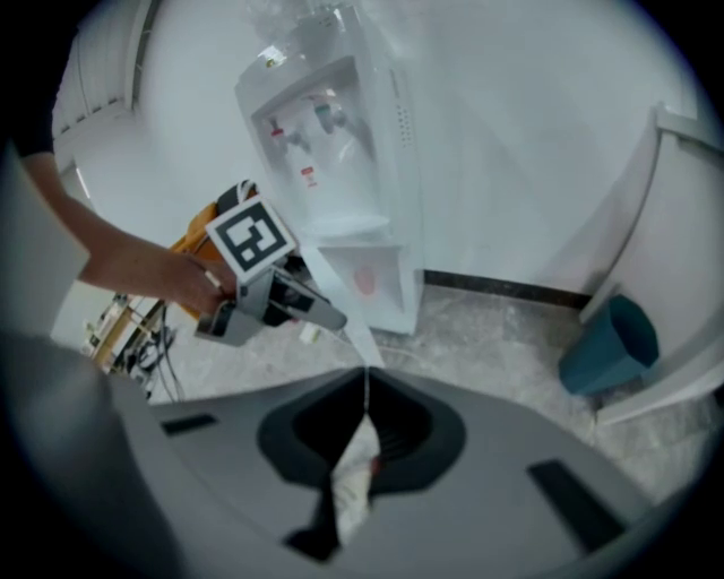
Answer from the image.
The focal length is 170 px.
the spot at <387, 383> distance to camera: 9 cm
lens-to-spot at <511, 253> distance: 49 cm
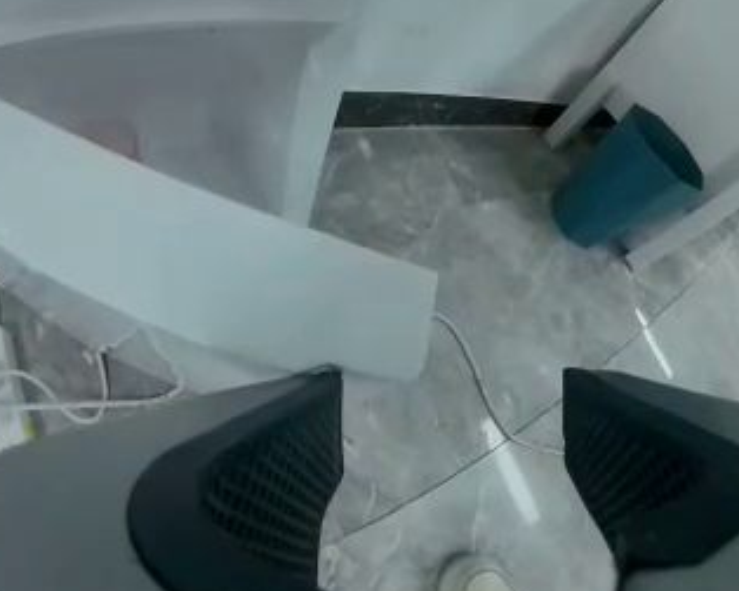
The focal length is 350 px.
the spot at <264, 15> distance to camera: 13 cm
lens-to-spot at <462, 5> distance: 42 cm
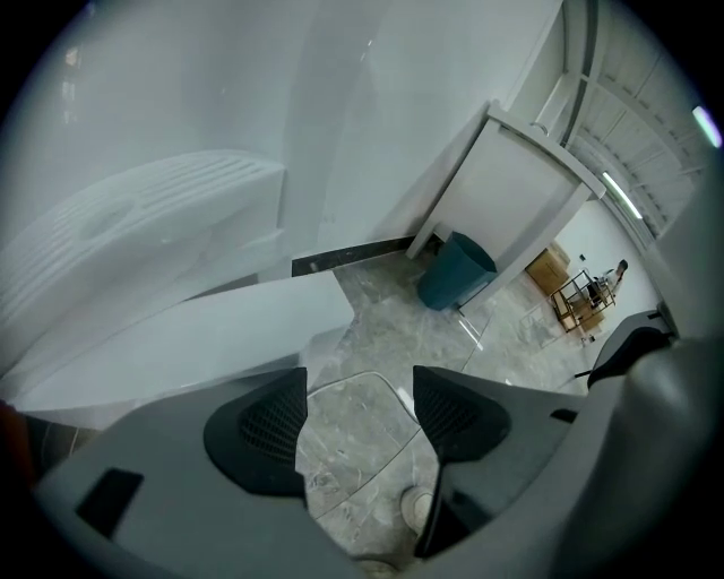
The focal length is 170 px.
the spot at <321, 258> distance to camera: 59 cm
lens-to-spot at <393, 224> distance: 69 cm
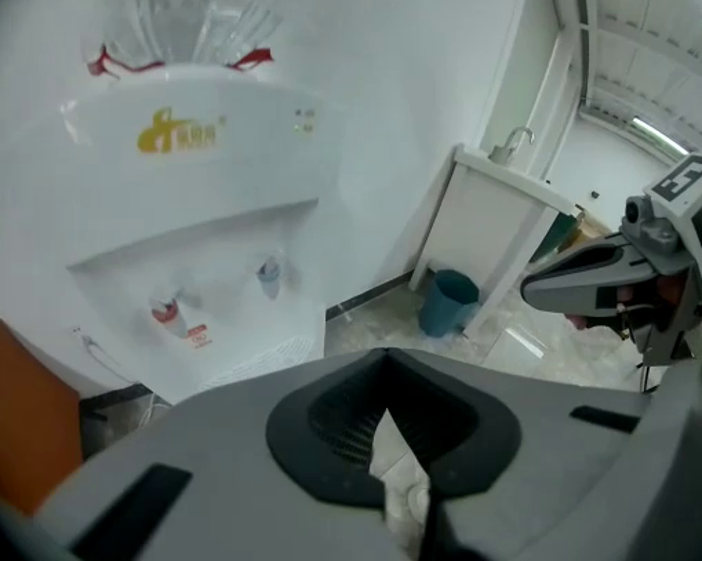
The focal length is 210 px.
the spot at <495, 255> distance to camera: 77 cm
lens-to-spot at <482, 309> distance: 88 cm
